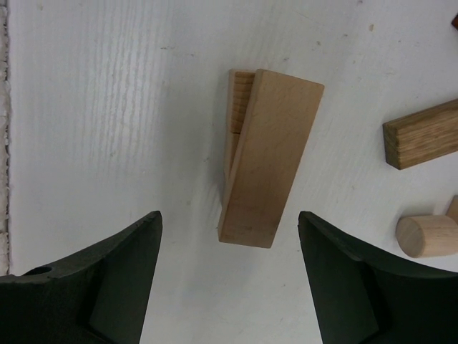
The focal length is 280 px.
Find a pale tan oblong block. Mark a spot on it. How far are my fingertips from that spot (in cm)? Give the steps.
Where the fingertips would meet: pixel (232, 210), depth ~ 14.9 cm
Pale tan oblong block: pixel (271, 161), depth ~ 13.5 cm
Forward = object depth - fingertip depth = 13.5 - 14.9 = -1.4 cm
Right of the fingertips ~ 1.9 cm
Down from the fingertips ~ -2.5 cm
Straight-line distance = sqrt(forward**2 + right**2 + down**2) = sqrt((-1.4)**2 + 1.9**2 + (-2.5)**2) = 3.4 cm
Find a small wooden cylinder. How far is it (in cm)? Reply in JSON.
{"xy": [426, 237], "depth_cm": 19.0}
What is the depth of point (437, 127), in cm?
17.2
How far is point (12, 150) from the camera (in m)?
0.161
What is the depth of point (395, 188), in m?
0.202
